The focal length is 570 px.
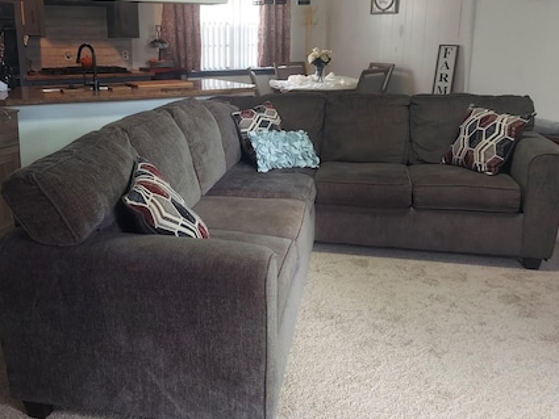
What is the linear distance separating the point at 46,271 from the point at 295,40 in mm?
7197

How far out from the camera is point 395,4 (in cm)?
723

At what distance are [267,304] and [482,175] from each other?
218 centimetres

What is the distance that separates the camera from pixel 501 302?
9.84 ft

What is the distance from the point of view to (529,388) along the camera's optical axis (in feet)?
7.58

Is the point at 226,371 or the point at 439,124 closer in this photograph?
the point at 226,371

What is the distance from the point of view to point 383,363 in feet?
7.96

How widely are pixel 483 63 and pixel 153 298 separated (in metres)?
5.36

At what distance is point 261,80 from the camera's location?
7196mm

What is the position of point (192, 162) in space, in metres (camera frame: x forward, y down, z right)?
(2.88, -0.24, -0.44)

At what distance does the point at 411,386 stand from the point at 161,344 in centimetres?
102

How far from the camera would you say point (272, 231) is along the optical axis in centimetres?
248

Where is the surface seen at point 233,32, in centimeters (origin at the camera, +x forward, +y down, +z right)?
(788, -249, -64)

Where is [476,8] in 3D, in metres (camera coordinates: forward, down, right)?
(6.11, -2.12, 2.06)

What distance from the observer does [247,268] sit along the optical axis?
1691 millimetres

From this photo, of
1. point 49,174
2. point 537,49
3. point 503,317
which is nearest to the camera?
point 49,174

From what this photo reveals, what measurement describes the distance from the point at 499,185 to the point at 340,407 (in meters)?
1.79

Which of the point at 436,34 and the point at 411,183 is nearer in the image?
the point at 411,183

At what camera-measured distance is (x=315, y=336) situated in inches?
102

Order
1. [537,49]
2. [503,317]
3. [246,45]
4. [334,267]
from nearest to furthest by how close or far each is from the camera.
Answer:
[503,317], [334,267], [537,49], [246,45]

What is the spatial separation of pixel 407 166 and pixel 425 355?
1.62 m

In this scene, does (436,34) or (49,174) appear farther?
(436,34)

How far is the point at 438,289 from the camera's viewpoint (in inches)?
123
